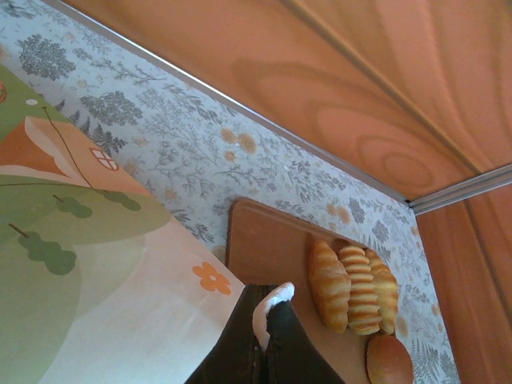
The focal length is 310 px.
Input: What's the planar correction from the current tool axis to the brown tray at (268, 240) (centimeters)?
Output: 1.3 cm right and 20.7 cm down
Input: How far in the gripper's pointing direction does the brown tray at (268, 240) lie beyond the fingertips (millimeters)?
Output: 323 mm
